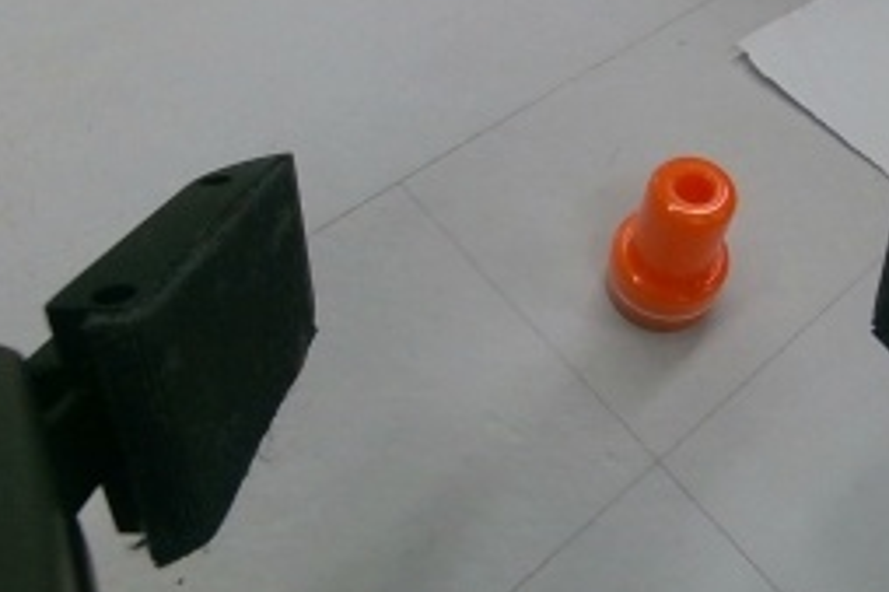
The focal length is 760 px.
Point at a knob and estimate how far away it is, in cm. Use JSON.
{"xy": [677, 243], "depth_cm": 14.8}
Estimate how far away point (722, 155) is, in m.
0.195
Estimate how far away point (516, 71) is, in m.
0.205
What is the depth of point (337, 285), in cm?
16.7
